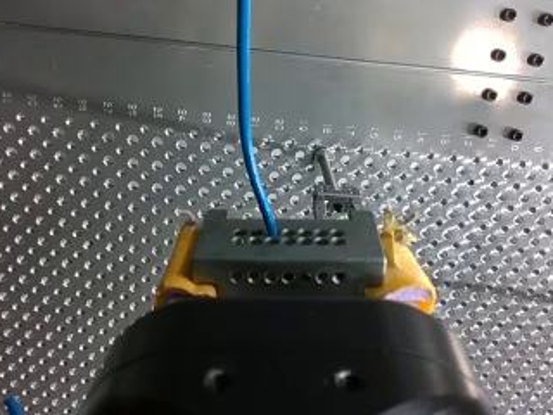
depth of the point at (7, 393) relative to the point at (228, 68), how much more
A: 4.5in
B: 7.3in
A
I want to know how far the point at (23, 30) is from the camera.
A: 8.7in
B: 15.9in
B
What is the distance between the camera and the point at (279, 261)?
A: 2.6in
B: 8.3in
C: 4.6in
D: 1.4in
C
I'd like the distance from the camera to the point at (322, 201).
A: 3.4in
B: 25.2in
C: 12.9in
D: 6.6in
C
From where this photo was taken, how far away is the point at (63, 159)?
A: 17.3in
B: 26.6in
A
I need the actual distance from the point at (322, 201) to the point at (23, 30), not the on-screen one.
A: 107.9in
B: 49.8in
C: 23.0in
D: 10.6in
D
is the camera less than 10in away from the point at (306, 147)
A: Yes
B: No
B
